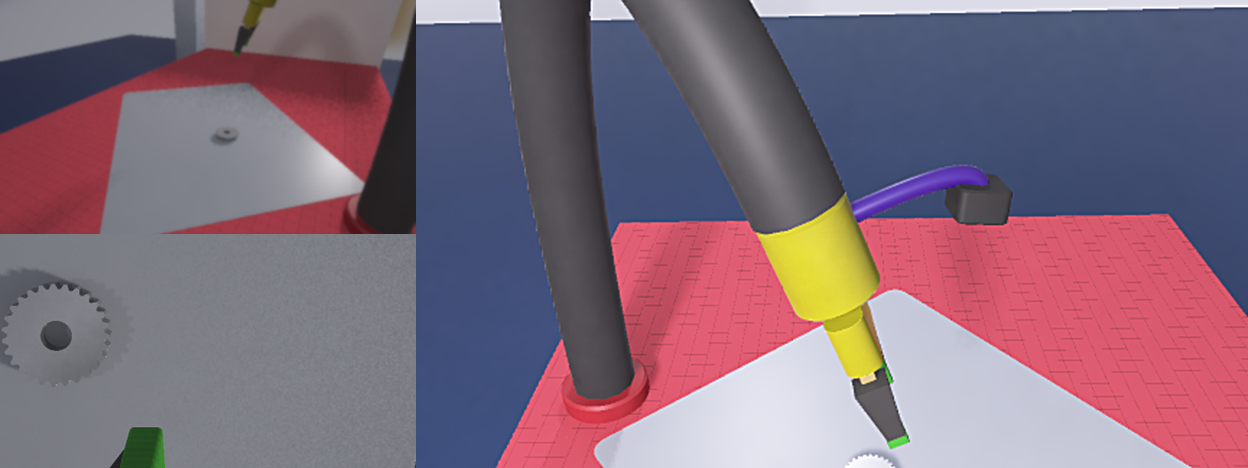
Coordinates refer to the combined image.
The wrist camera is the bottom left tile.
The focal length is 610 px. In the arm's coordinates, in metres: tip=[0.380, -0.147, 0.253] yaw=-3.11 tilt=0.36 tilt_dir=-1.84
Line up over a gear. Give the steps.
Gear: pixel (37, 345)
Going straight down, the gripper lands at: (235, 324)
Offset right in the picture ≈ -0.098 m
Offset up in the picture ≈ -0.008 m
Picture right, in the arm's axes = (cos(yaw), sin(yaw)) = (cos(-3.11), sin(-3.11)) = (-1.000, -0.032)
Picture up, in the arm's axes = (-sin(yaw), cos(yaw)) = (0.032, -1.000)
Move = offset right * picture right + offset up * picture up = -0.098 * (-1.000, -0.032) + (-0.008) * (0.032, -1.000) = (0.098, 0.011) m
Goal = tip + move = (0.380, -0.147) + (0.098, 0.011) = (0.478, -0.136) m
Distance to move = sqrt(0.098^2 + 0.011^2) = 0.099 m
Lined up before moving (within 0.02 m)? 0.099 >= 0.02, so no
